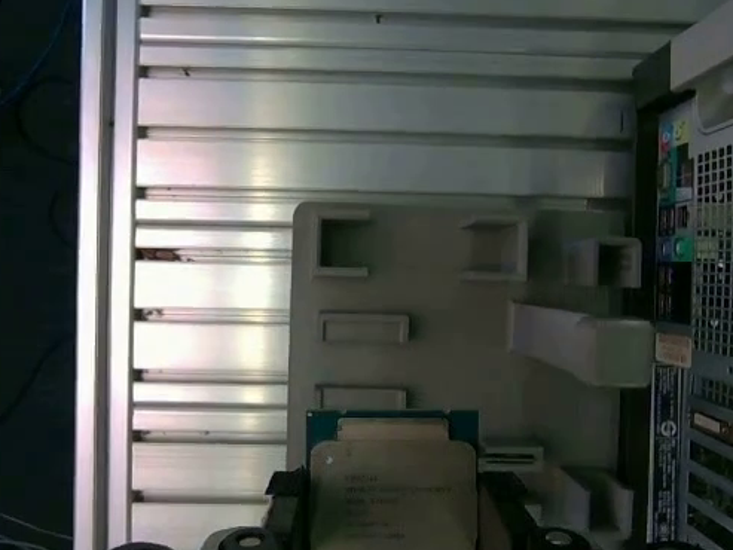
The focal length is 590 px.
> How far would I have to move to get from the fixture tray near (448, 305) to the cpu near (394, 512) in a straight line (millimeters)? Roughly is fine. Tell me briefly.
The distance is about 244 mm.
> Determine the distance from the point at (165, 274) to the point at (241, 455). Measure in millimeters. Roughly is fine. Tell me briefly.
Just about 129 mm.
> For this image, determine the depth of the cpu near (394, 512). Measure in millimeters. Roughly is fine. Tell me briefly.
Maybe 145 mm.
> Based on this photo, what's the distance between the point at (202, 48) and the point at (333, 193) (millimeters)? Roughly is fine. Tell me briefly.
~128 mm
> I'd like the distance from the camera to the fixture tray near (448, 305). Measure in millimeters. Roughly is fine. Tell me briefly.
About 381 mm.
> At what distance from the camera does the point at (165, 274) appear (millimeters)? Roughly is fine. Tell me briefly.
380 mm from the camera.
